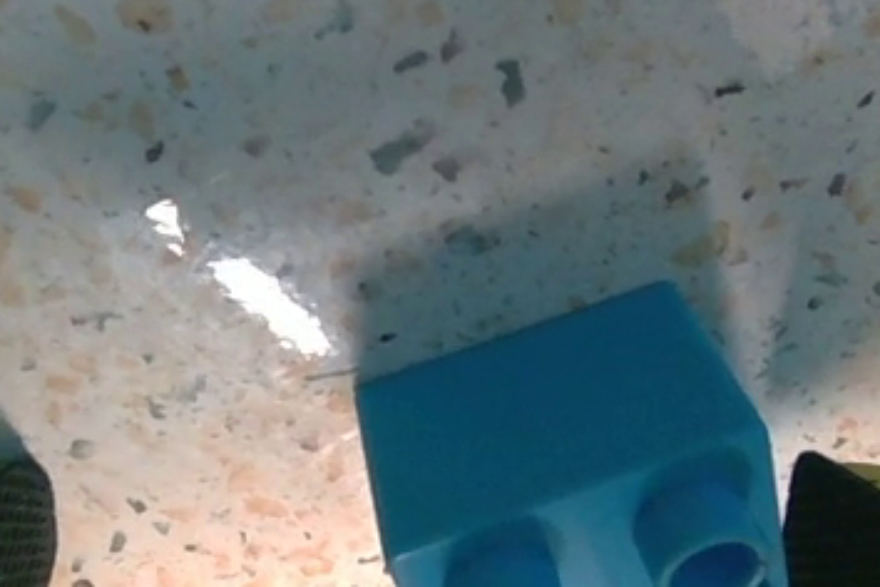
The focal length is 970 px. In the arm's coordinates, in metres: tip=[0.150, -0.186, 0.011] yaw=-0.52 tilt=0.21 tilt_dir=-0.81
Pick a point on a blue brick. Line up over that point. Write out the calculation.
Blue brick: pixel (575, 483)
Where the gripper would land: (413, 508)
Gap right in the image: about 0.011 m
Gap up in the image: about 0.015 m
Image right, in the arm's axes = (cos(yaw), sin(yaw)) = (cos(-0.52), sin(-0.52)) = (0.868, -0.497)
Image up, in the arm's axes = (-sin(yaw), cos(yaw)) = (0.497, 0.868)
Move = gap right * image right + gap up * image up = 0.011 * (0.868, -0.497) + 0.015 * (0.497, 0.868) = (0.017, 0.008) m
Target = tip + move = (0.150, -0.186) + (0.017, 0.008) = (0.167, -0.178) m
Distance to move = sqrt(0.017^2 + 0.008^2) = 0.019 m
Lined up before moving (within 0.02 m)? 0.019 < 0.02, so yes
